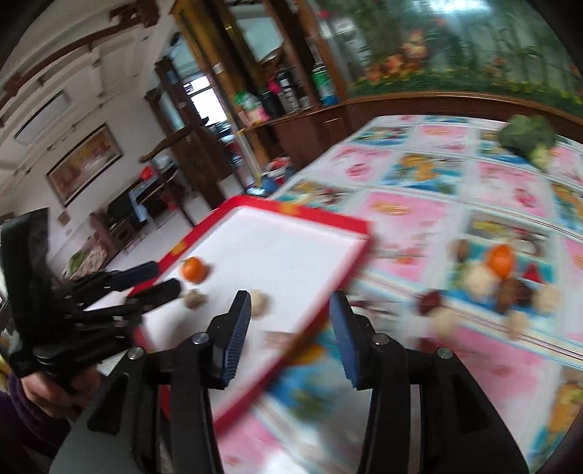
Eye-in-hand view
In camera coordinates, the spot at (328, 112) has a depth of 1.29 meters.
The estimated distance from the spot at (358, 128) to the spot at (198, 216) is 2.22 meters.
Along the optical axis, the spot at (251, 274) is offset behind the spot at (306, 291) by 0.05 meters.
